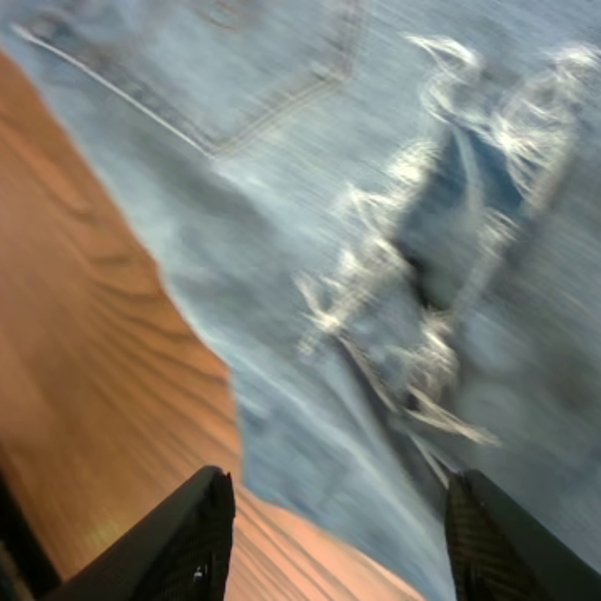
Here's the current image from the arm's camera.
As viewed by the camera, the light blue jeans at pixel x=499, y=214 sits, relative to the gripper fingers, on the right.
The back pocket, when compared with the light blue jeans at pixel x=499, y=214 in the photo, sits on the left.
In image terms, the vertical direction the back pocket must move to reach the light blue jeans at pixel x=499, y=214 is down.
